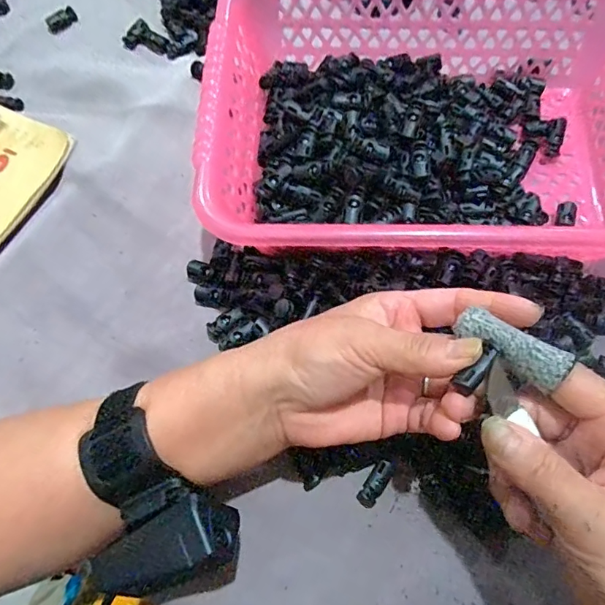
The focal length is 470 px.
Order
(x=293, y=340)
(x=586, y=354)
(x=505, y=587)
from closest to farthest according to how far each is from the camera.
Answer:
(x=293, y=340)
(x=505, y=587)
(x=586, y=354)

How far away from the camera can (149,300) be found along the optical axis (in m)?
0.349

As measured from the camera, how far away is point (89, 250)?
1.217 ft

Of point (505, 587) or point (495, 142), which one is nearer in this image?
point (505, 587)

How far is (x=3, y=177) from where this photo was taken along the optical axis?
0.408 meters

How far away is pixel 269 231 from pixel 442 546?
21.3 centimetres

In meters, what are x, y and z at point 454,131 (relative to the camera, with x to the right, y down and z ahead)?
(0.110, -0.122, 0.340)

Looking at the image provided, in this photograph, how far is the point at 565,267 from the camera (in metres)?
0.307

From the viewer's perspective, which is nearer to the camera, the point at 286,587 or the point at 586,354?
the point at 286,587

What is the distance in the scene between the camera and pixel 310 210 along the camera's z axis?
1.048 feet

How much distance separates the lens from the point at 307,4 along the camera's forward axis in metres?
0.363

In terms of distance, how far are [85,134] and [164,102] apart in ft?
0.229

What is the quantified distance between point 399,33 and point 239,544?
38.0 cm

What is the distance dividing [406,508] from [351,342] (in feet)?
0.426

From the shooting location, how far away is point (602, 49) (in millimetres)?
353

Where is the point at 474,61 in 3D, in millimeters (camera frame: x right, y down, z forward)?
(139, -191, 382)

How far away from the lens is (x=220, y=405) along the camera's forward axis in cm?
23.4

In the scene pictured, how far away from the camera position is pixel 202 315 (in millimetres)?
335

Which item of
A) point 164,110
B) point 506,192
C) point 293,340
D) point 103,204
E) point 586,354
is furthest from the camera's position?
point 164,110

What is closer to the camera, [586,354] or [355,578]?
[355,578]

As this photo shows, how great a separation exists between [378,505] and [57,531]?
17.2 centimetres

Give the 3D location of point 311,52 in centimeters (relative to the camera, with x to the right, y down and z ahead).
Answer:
(0.9, -19.5, 39.0)
